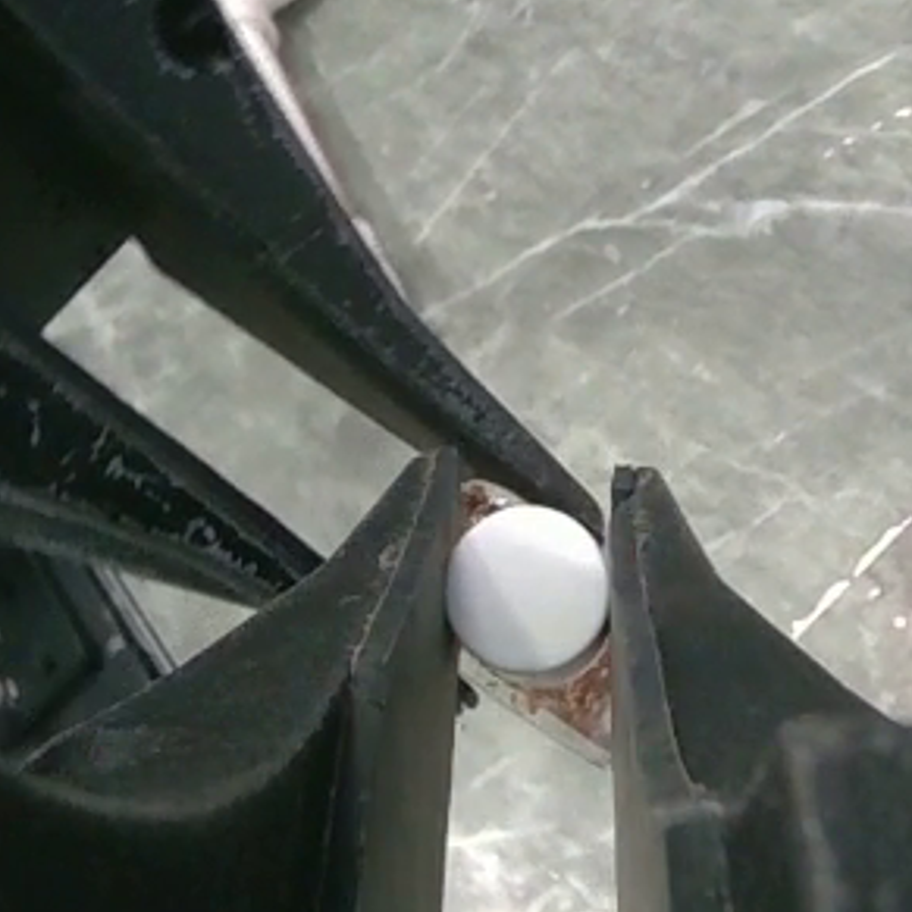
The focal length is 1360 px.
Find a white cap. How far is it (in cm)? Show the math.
Location: (528, 568)
Opposite edges: (446, 590), (606, 590)
Size in the image = 606 - 446 = 160 px
Real size: about 1.2 cm
Distance from the camera = focal length * real size / size in the image = 1360 * 1.2 / 160 = 10.2 cm
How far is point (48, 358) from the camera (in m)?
0.135
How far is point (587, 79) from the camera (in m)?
0.530
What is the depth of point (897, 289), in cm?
45.0
